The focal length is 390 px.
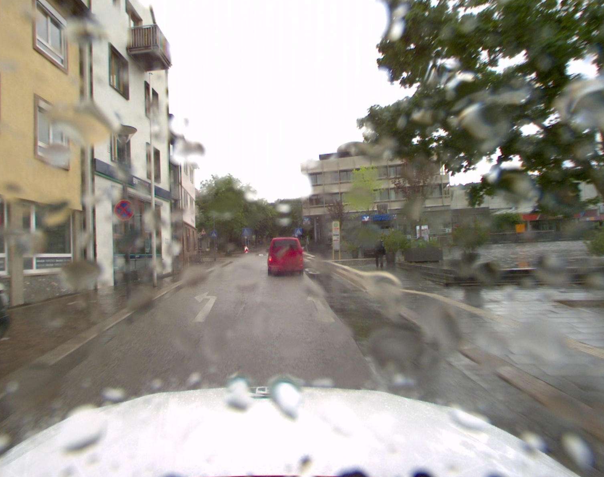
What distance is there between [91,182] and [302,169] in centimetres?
5184

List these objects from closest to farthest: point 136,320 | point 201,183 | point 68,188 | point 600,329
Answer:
point 600,329, point 136,320, point 68,188, point 201,183

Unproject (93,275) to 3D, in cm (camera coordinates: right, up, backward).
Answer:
(-756, -132, -1332)

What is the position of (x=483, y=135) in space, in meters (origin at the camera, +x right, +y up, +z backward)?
(4.23, 2.40, -9.78)

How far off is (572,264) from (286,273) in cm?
1139

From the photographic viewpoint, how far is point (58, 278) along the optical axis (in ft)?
40.2

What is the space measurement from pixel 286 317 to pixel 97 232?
31.2ft

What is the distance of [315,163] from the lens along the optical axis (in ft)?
208

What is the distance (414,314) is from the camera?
8.38 m

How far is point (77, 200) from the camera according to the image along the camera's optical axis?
505 inches

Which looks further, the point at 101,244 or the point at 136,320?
the point at 101,244

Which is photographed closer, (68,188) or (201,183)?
(68,188)

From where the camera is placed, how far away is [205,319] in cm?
773

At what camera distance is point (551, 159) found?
355 inches

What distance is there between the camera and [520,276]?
1296cm

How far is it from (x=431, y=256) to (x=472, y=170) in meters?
10.8

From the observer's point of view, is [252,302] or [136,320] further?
[252,302]

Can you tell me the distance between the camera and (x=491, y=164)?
9.62 meters

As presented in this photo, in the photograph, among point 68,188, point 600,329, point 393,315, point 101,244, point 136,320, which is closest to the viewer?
point 600,329

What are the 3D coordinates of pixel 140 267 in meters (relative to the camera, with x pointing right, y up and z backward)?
(-7.56, -1.34, -17.29)

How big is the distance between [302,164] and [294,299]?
55.0 metres

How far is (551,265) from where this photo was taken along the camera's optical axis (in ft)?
44.6

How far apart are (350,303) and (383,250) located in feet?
33.4
